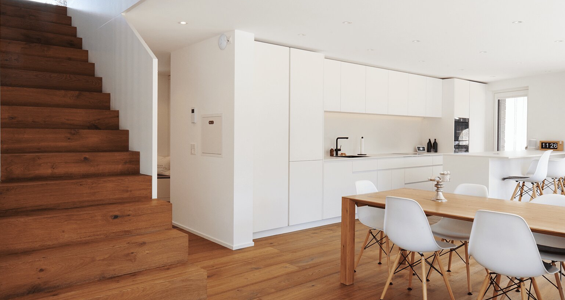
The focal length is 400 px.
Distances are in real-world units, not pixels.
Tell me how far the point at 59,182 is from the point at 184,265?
108 centimetres

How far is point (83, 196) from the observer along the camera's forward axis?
2946 mm

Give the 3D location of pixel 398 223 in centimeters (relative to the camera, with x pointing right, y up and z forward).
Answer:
(84, -53, 294)

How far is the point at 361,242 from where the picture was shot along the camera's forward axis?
4.79 metres

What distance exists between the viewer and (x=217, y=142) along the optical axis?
15.1ft

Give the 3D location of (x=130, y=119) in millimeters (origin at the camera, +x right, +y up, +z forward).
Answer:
(-1404, 283, 3702)

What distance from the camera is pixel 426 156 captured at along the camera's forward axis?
7343mm

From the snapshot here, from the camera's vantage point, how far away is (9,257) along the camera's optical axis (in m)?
2.30

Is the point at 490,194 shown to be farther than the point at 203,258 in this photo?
Yes

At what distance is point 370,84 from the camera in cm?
647

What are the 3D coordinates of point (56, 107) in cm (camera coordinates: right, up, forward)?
(-206, 38, 364)

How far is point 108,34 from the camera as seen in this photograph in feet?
13.8

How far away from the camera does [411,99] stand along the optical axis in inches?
286

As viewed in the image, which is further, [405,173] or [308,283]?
[405,173]

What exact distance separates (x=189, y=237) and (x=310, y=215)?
1.60 metres

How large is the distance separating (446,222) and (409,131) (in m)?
4.82

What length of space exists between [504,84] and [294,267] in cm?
645

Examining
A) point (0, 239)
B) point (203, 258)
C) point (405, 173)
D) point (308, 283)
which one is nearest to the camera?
point (0, 239)

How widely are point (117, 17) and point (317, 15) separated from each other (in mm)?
1994

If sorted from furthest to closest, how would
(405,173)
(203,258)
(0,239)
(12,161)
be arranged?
(405,173), (203,258), (12,161), (0,239)

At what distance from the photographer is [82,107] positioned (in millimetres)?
3982

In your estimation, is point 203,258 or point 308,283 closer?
point 308,283

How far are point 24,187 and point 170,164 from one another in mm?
3317
